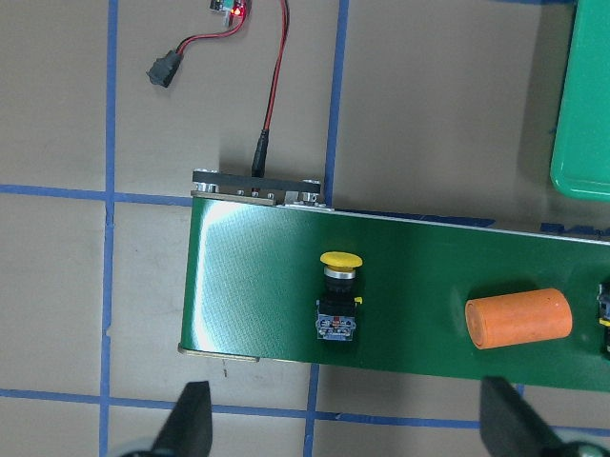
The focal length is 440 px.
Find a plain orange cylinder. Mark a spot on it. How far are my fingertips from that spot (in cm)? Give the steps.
Where the fingertips would meet: at (341, 388), depth ≈ 16.0 cm
Plain orange cylinder: at (530, 316), depth ≈ 40.2 cm
Ahead = object depth − fingertip depth = 40.2 − 16.0 = 24.2 cm
Right of the fingertips ≈ 19.0 cm
Down from the fingertips ≈ 2.1 cm
Straight-line distance = √(ahead² + right² + down²) = √(24.2² + 19.0² + 2.1²) = 30.8 cm
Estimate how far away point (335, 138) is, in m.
0.479
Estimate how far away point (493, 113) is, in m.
0.476
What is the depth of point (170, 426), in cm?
11.7
